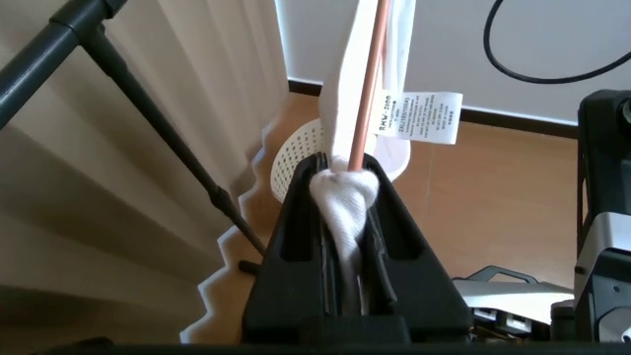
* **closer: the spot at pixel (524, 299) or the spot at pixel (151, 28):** The spot at pixel (151, 28)
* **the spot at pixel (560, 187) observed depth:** 1.34m
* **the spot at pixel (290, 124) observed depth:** 1.66m
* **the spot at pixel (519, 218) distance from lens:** 1.30m
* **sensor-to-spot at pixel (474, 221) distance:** 1.32m
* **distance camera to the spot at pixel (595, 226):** 0.41m
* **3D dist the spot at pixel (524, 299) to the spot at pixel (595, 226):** 0.71m
